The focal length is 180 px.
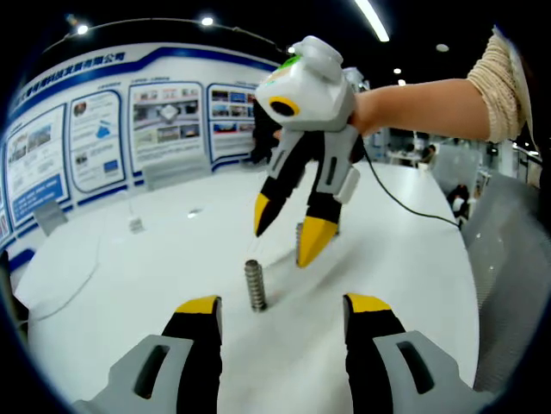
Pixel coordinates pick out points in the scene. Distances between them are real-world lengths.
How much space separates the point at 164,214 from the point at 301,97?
1.581 ft

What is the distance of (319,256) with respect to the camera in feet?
0.818

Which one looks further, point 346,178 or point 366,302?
point 346,178

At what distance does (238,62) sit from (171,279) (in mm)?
2992

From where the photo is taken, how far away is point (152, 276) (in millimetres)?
205

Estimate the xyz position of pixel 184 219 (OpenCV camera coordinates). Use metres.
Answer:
(-0.229, 0.019, 0.404)

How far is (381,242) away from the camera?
26.5 centimetres

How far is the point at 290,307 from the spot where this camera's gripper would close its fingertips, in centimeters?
6.5

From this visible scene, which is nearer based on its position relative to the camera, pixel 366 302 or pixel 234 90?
pixel 366 302

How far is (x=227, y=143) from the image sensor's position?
91.63 inches

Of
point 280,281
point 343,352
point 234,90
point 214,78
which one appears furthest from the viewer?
point 234,90

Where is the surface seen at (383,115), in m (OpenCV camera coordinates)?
(0.115, -0.106, 0.157)

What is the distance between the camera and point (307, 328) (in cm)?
14.1

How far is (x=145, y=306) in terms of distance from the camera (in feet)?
0.497

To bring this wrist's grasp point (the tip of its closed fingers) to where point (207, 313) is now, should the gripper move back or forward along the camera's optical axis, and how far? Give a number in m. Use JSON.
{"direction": "back", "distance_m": 0.034}

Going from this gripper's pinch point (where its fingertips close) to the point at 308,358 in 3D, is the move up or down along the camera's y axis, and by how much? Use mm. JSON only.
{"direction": "down", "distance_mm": 59}

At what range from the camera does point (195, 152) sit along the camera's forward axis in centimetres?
201.1

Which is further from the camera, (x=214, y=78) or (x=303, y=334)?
(x=214, y=78)

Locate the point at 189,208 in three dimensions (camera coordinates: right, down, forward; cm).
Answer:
(-25.7, -1.0, 48.6)

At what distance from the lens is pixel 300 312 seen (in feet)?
0.525

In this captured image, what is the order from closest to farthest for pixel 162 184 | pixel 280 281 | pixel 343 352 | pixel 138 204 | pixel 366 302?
pixel 366 302 < pixel 343 352 < pixel 280 281 < pixel 138 204 < pixel 162 184

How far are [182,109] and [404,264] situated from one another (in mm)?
2410

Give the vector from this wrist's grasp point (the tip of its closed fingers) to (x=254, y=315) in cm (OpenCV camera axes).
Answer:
(-2.8, 4.4, 4.4)

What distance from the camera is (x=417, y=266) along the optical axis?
19.4 centimetres

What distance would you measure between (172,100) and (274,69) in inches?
74.92

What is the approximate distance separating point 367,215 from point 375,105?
26.9 centimetres

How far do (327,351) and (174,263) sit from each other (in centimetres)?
23.8
